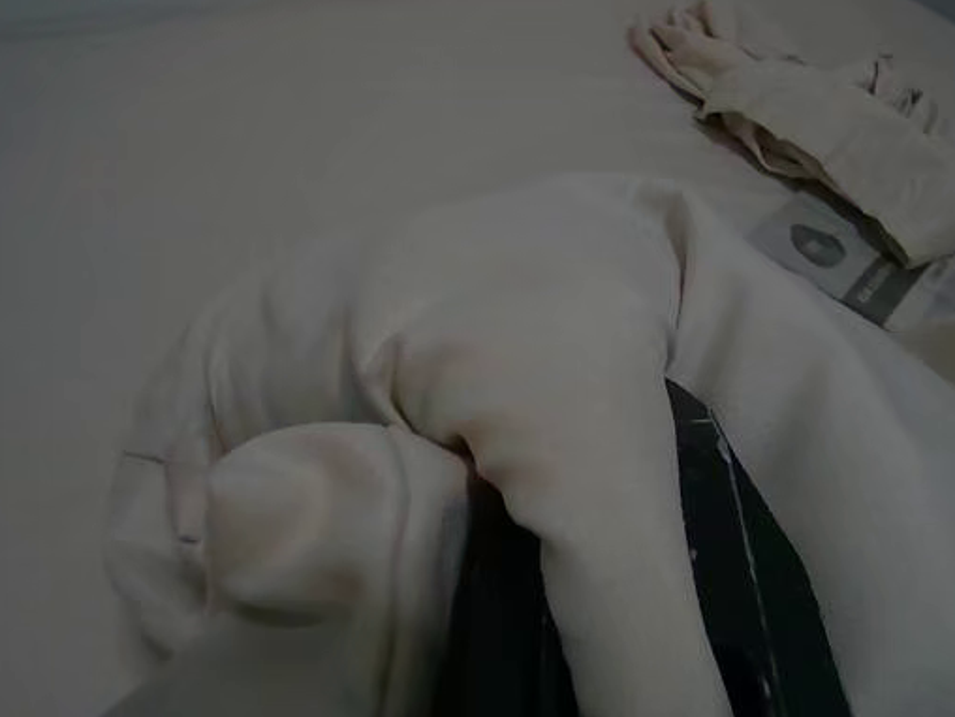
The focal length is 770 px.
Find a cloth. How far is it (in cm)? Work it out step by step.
Pixel: (852, 130)
Edges: (776, 172), (847, 66)
Span in pixels = sqrt((847 - 776)^2 + (172 - 66)^2) = 128 px
Real span: about 12.1 cm
Depth = focal length * real span / span in pixels = 770 * 12.1 / 128 = 72.8 cm
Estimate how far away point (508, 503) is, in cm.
7.1
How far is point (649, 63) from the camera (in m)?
0.827
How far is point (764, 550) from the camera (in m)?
0.069
